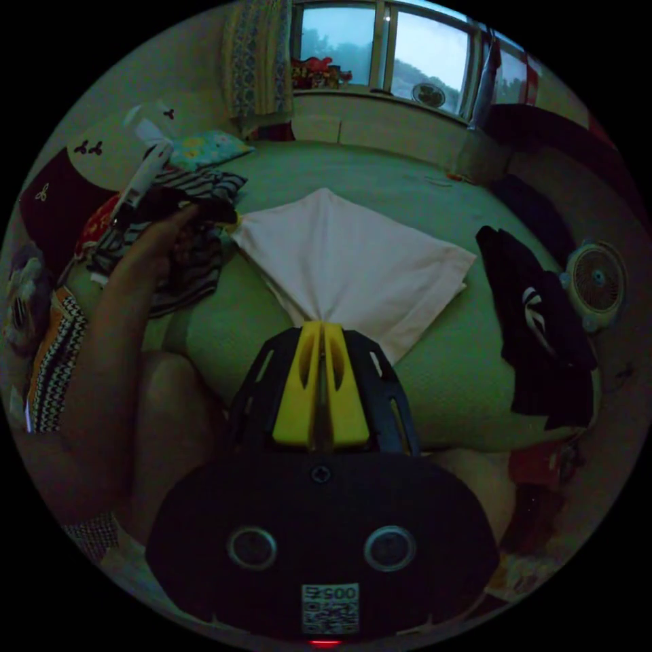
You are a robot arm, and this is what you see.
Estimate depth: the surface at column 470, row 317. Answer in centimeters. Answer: Looks like 24.2 cm.
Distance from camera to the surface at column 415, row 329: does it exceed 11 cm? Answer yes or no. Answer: Yes.
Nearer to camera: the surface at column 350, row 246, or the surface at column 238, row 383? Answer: It looks like the surface at column 238, row 383 is nearer.
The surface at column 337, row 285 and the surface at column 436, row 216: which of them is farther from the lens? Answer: Looks like the surface at column 436, row 216.
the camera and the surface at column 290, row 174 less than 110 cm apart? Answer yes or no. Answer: Yes.
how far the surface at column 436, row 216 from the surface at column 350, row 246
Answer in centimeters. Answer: It's about 30.9 cm.
